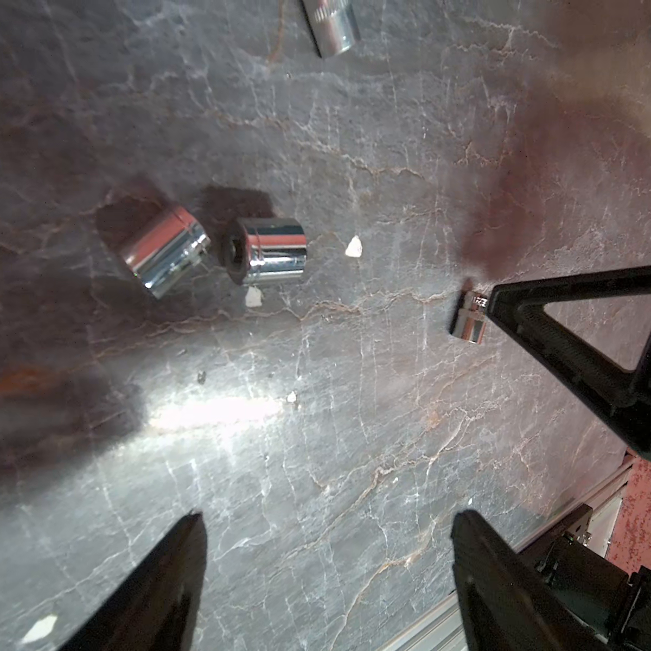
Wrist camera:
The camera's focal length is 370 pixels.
Input: How far away along the pointing direction is the shiny socket located at 266,245 from the gripper fingertips?
Output: 0.045 meters
Input: Check whether the shiny socket located at 266,245 lies right of the TCP. Write 1 for yes and 0 for no.
Output: 0
Input: in gripper frame, up/down to the shiny socket located at 266,245?
Output: 0.058 meters up
